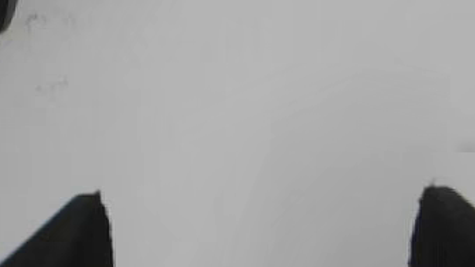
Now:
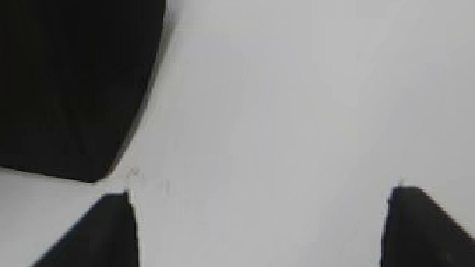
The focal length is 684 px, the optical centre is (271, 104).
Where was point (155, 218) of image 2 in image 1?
[73, 46]
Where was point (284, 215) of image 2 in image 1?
[202, 4]
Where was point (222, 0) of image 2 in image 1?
out of view
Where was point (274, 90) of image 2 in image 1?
out of view
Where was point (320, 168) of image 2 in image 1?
out of view
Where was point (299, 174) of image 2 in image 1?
out of view
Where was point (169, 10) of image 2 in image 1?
out of view
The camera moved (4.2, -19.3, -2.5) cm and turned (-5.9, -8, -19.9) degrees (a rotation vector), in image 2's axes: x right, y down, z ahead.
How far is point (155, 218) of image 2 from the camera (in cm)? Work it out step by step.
Same point in image 1: (73, 46)
Lens distortion: small
Without the rotation = (73, 46) rotated by (5.9, 8, 19.9) degrees = (212, -69)
Shift in y = -69 − 218 = -287 px
Pixels from centre = -69 − 104 = -173 px
Depth = (focal length × move down − pixels from centre × move ahead) / shift = (684 × (-19.3) − (-173) × (-2.5)) / (-287) = (-13201.2 − 432.5) / (-287) = -13633.7 / (-287) = 47.5 cm
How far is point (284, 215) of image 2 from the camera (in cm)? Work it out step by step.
Same point in image 1: (202, 4)
Lens distortion: small
Without the rotation = (202, 4) rotated by (5.9, 8, 19.9) degrees = (347, -69)
Shift in y = -69 − 215 = -284 px
Pixels from centre = -69 − 104 = -173 px
Depth = (focal length × move down − pixels from centre × move ahead) / shift = (684 × (-19.3) − (-173) × (-2.5)) / (-284) = (-13201.2 − 432.5) / (-284) = -13633.7 / (-284) = 48.0 cm
